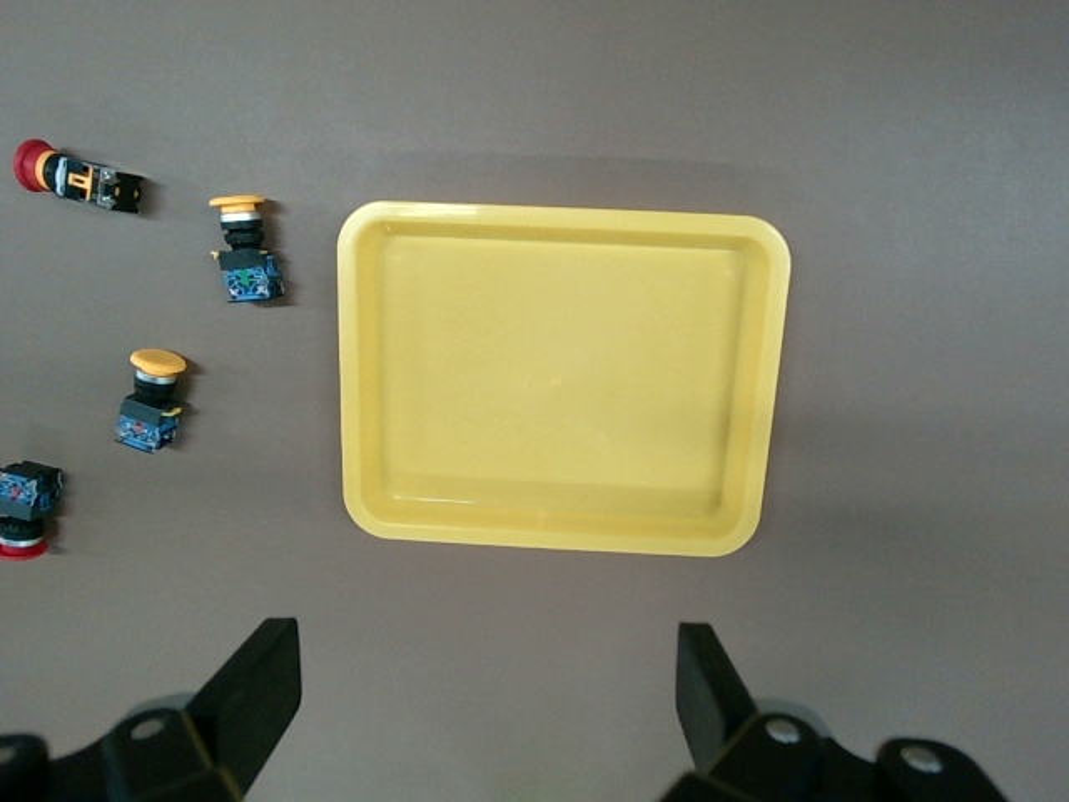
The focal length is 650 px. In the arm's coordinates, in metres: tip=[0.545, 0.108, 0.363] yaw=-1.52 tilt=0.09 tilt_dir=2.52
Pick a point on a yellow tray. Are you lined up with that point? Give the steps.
Yellow tray: pixel (558, 376)
Going straight down, the gripper lands at: (546, 392)
Gap right in the image ≈ 0.010 m
Gap up in the image ≈ 0.013 m
Image right, in the arm's axes = (cos(yaw), sin(yaw)) = (cos(-1.52), sin(-1.52)) = (0.051, -0.999)
Image up, in the arm's axes = (-sin(yaw), cos(yaw)) = (0.999, 0.051)
Move = gap right × image right + gap up × image up = 0.010 × (0.051, -0.999) + 0.013 × (0.999, 0.051) = (0.013, -0.009) m
New position = tip + move = (0.545, 0.108) + (0.013, -0.009) = (0.558, 0.099) m
Distance to move = √(0.013² + (-0.009)²) = 0.016 m
Lined up (within 0.02 m)? 0.016 < 0.02, so yes
